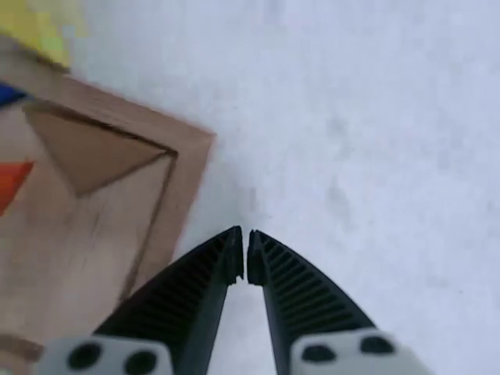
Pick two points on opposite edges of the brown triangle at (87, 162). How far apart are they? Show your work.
Physical size ≈ 2.8 cm
Edges: (76, 194), (103, 123)
Size in pixels = √((103 − 76)² + (194 − 123)²) = 76 px
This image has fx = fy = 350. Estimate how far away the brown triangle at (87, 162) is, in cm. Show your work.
Depth = focal length × physical size ÷ size in pixels = 350 × 2.8 ÷ 76 = 12.9 cm
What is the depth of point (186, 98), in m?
0.124
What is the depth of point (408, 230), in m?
0.133
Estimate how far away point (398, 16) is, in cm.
11.6
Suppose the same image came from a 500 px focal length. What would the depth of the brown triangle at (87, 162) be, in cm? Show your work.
Depth = focal length × physical size ÷ size in pixels = 500 × 2.8 ÷ 76 = 18.4 cm
